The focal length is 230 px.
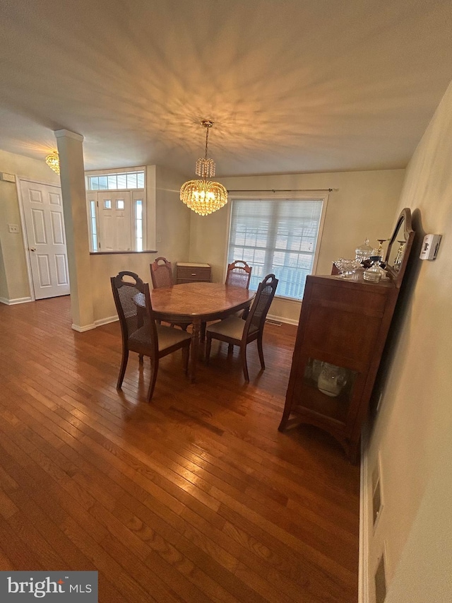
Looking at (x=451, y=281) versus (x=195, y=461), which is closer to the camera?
(x=451, y=281)

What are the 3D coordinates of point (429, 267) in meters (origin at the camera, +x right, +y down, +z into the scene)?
(0.96, -0.16, 1.10)

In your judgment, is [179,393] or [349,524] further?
[179,393]

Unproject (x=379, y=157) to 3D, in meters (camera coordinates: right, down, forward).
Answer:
(1.80, -1.69, 2.76)

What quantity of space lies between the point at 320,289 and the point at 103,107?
2.38 meters

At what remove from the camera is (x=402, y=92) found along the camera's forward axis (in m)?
1.56

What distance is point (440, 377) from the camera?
2.40ft

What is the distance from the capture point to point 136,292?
1.84 m

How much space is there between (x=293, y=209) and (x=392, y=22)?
279 cm

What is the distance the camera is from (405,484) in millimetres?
821

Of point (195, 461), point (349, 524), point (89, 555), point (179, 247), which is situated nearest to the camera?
point (89, 555)

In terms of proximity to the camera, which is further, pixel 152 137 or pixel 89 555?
pixel 152 137

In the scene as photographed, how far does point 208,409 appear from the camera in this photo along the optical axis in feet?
6.34

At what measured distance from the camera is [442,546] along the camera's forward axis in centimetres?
51

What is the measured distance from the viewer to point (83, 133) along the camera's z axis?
2680 mm

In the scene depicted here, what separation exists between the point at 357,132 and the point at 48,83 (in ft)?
8.51

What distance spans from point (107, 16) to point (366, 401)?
2526mm

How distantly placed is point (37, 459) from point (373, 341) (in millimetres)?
2142

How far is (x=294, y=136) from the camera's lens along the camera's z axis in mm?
2377

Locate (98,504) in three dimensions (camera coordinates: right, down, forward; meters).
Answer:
(-0.66, 1.05, 1.22)

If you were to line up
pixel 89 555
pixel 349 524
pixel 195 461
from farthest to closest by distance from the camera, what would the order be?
pixel 195 461
pixel 349 524
pixel 89 555

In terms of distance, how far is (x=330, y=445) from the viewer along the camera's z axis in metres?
1.68

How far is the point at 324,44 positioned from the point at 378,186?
2.54 m
